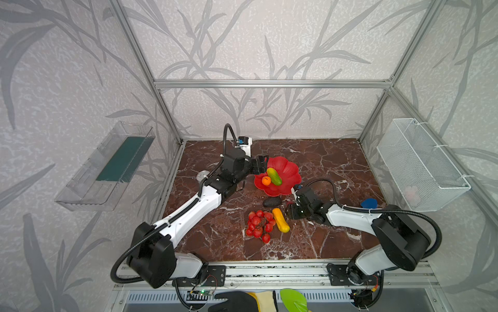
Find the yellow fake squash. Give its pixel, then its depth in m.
(283, 226), 0.845 m
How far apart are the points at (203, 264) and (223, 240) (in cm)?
19.4
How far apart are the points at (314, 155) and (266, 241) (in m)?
0.587
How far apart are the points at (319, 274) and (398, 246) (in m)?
0.437
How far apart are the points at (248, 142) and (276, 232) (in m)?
0.441
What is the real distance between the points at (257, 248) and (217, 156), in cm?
57.2
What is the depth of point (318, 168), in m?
1.100
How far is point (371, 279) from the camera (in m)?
0.745
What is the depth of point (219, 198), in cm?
55.5
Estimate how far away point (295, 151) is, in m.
1.173
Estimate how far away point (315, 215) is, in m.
0.682
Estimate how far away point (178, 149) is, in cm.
124.7
